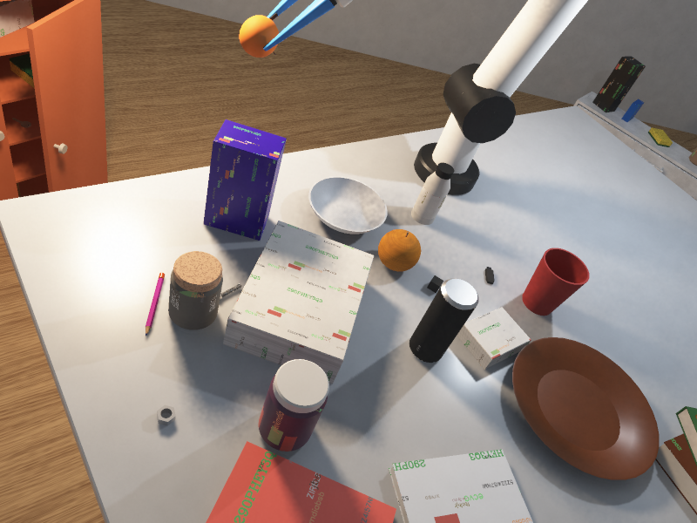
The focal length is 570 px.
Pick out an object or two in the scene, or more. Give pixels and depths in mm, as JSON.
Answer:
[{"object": "bottle", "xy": [433, 194], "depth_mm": 993}, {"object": "box", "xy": [300, 300], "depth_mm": 767}]

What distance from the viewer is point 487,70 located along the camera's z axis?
3.246 feet

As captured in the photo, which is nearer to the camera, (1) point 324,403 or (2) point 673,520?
(1) point 324,403

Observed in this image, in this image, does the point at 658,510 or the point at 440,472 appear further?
the point at 658,510

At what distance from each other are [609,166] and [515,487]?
950mm

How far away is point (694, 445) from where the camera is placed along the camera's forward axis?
801mm

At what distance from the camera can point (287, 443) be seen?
65.7 cm

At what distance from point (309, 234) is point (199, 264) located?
197mm

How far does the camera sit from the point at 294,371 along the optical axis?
24.82 inches

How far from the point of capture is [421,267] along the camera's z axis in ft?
3.156

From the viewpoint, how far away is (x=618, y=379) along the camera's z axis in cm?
88.4

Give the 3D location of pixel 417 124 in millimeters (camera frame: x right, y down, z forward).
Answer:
(334, -661, 2744)

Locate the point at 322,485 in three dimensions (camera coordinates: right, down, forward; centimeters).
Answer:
(-2.9, 25.6, 65.1)

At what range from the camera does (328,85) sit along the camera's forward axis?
2.764m

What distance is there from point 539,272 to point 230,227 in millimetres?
499

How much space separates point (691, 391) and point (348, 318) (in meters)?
0.601

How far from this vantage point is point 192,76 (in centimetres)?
250.6

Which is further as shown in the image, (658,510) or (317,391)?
(658,510)
